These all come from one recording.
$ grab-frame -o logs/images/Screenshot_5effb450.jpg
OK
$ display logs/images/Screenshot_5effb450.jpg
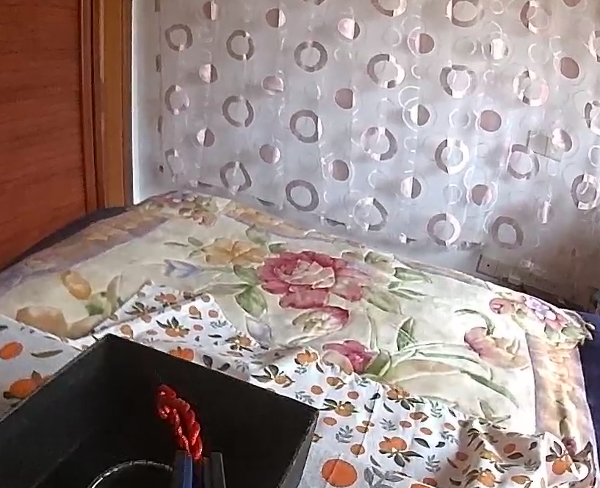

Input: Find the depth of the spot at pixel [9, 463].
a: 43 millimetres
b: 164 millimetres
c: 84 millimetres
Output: b
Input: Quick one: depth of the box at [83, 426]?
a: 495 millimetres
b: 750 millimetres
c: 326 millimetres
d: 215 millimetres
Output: d
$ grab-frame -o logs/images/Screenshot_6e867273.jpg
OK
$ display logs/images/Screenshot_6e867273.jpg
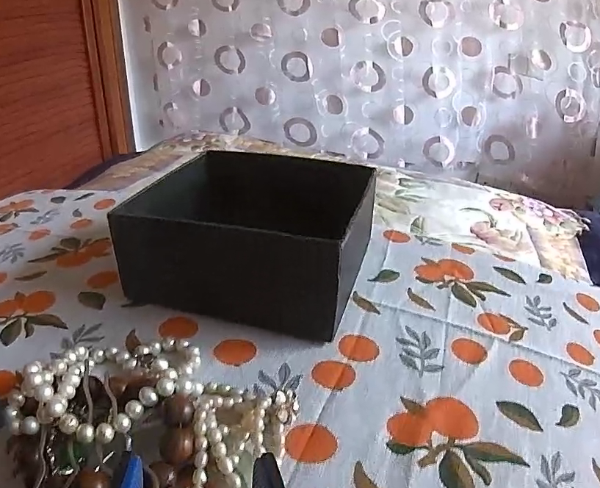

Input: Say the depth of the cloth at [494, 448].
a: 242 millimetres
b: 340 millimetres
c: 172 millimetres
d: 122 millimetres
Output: c
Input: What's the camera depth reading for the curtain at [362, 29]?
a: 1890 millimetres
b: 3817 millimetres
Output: a
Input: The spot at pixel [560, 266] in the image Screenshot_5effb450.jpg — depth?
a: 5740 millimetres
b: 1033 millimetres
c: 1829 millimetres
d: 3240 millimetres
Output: c
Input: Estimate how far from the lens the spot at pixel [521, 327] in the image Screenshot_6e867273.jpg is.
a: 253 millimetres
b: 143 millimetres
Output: a
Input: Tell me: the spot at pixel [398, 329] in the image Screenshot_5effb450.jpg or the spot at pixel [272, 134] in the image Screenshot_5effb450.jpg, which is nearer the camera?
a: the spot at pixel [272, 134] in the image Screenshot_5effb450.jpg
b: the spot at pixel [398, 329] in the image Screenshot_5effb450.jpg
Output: b
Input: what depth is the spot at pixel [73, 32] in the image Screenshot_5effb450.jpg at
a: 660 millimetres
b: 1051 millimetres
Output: b
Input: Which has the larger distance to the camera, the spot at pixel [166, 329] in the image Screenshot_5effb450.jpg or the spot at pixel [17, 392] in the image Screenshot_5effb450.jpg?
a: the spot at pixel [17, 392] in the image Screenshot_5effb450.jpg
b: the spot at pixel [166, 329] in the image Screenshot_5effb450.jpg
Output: b
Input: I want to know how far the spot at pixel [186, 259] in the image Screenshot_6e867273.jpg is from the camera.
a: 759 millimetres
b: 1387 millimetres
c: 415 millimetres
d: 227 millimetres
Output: d
